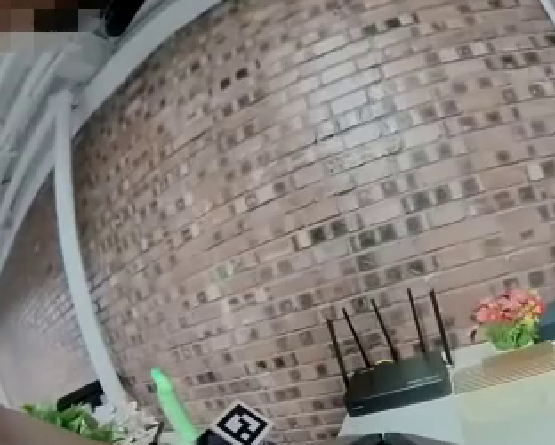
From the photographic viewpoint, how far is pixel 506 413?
0.152m

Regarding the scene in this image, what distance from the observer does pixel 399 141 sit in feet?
2.381

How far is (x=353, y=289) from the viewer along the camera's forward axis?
2.459 ft

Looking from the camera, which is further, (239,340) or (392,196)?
(239,340)

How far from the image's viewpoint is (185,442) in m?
0.640

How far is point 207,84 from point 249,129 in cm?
31.4

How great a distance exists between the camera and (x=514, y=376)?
19.3 centimetres

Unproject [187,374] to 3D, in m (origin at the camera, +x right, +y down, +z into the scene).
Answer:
(-0.422, 0.603, 1.081)

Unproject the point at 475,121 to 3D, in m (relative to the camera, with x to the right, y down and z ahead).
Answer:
(0.506, -0.319, 0.625)

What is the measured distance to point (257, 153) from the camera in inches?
37.36

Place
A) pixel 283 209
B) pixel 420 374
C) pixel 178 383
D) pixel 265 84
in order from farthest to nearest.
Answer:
1. pixel 178 383
2. pixel 265 84
3. pixel 283 209
4. pixel 420 374

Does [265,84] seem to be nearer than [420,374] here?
No

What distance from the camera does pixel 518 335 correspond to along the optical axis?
0.326 m

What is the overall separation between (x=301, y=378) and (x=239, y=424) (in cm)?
60.2

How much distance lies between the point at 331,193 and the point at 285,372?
1.995ft

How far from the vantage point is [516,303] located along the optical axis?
0.335 m

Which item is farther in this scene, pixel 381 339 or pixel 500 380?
pixel 381 339

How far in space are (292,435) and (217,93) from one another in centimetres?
128.5

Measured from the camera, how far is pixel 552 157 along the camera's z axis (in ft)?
1.656

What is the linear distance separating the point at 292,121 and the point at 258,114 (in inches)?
5.26

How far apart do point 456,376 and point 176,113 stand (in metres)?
1.285

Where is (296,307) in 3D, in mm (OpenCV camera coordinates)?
(49, 261, 837)

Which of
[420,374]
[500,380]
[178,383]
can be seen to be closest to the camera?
[500,380]
